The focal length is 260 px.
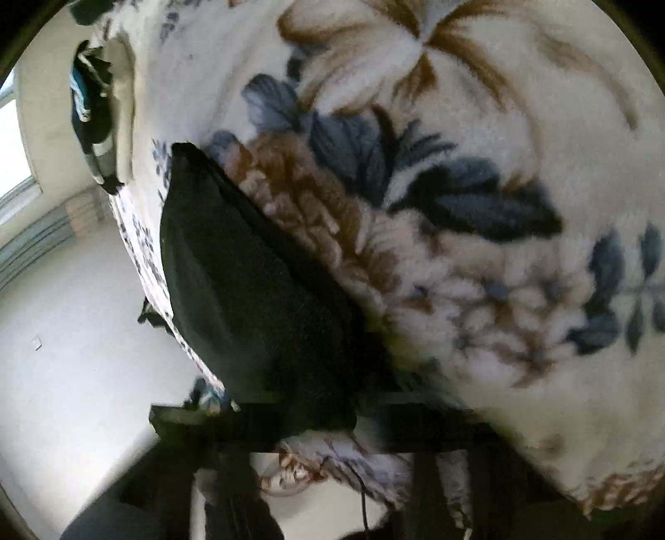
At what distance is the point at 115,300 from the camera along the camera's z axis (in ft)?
4.859

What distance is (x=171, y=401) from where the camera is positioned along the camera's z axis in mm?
1506

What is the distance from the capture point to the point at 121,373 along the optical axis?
1336mm

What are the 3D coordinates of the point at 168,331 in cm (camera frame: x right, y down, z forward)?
(-122.5, 36.6, 163.8)

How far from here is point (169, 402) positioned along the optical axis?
149.9cm

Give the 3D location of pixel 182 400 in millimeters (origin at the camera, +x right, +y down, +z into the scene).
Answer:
(-1120, 884, 1560)

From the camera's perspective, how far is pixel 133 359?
1.438 metres

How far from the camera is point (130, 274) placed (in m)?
1.608

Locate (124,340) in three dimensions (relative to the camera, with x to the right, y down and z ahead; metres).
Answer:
(-1.547, 0.431, 1.443)

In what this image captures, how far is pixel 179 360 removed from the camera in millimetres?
1650

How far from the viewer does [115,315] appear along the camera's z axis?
1.451 metres

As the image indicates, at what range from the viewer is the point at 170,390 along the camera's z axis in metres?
1.530
